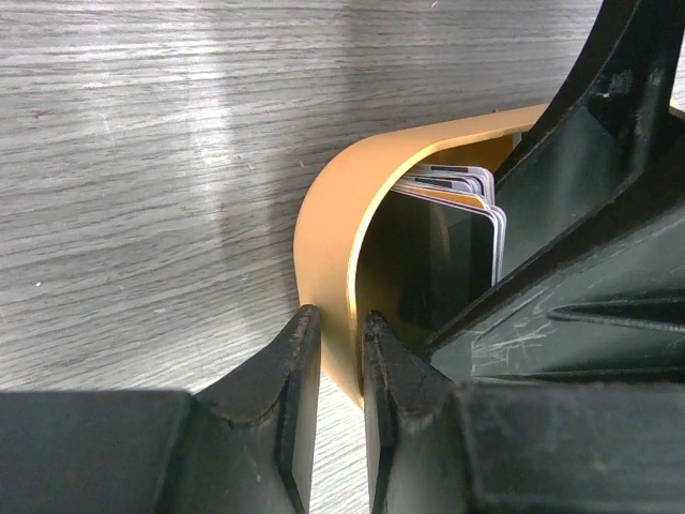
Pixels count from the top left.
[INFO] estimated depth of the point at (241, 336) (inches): 6.3
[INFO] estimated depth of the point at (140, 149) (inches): 5.0
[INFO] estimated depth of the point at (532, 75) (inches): 8.0
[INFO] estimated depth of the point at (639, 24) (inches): 4.7
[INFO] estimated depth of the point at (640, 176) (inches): 3.7
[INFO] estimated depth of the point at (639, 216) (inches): 3.5
